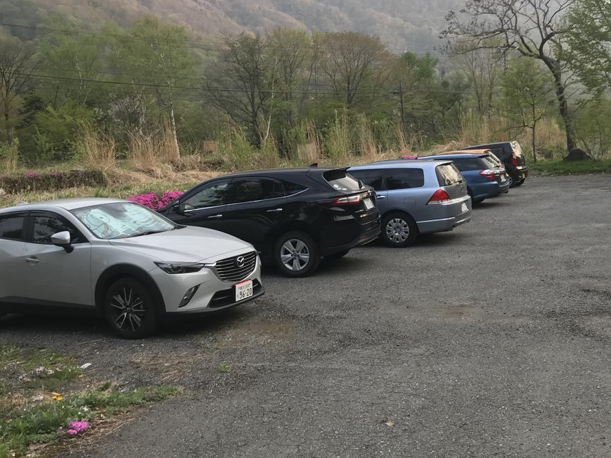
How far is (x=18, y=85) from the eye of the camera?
164ft

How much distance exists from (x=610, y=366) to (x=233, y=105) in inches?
2069

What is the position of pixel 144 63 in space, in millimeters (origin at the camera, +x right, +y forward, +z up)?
(-15842, 58759, 16283)

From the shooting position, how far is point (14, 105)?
47264 mm

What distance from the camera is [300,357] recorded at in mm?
5535

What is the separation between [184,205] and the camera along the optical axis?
9.88 meters

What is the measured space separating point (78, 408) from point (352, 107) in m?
53.5

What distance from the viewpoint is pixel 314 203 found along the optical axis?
8.88 metres

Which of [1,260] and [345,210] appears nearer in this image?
[1,260]

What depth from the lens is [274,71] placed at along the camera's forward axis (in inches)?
2174

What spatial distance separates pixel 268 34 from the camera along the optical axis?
57.6 meters

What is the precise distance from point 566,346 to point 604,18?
89.8ft

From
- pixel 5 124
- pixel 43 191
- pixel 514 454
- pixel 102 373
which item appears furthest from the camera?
pixel 5 124

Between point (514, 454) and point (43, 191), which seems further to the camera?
point (43, 191)

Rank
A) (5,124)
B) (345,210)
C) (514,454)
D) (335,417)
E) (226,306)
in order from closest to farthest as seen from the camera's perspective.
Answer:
(514,454) < (335,417) < (226,306) < (345,210) < (5,124)

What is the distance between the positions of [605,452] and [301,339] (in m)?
3.19

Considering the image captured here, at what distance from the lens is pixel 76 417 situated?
14.6 ft

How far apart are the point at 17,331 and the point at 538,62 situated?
98.7 feet

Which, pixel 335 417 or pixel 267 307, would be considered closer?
pixel 335 417

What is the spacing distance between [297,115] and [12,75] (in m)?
24.3

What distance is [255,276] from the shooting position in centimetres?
703

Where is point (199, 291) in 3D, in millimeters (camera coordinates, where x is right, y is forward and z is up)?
(-1105, 6311, -652)

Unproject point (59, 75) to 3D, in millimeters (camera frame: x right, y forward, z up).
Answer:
(-21790, 53324, 13659)
